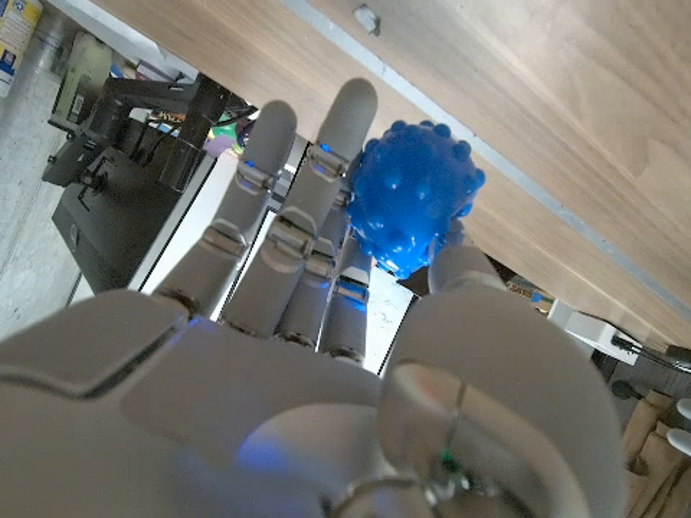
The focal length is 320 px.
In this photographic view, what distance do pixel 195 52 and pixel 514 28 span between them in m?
0.341

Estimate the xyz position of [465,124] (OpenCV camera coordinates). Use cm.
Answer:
(8.5, -8.8, 22.6)

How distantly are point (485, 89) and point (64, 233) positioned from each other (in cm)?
109.0

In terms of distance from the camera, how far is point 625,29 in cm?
11.7

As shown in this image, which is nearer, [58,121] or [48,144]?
[58,121]

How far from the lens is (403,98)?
0.765ft

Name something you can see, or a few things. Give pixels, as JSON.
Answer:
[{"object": "blue knobbly stress ball", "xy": [415, 194]}]

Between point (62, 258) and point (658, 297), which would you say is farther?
point (62, 258)

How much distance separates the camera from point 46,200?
1.268m

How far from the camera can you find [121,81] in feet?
1.823

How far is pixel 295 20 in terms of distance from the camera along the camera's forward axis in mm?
211

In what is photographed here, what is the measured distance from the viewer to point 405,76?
0.208 metres

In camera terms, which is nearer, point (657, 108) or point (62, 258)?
point (657, 108)

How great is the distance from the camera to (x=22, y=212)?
3.766 feet

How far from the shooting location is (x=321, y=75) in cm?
26.2

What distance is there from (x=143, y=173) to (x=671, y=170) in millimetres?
845

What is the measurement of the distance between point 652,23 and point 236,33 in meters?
0.268

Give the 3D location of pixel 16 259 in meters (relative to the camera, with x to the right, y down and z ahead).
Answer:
(-1.251, 0.004, 1.238)
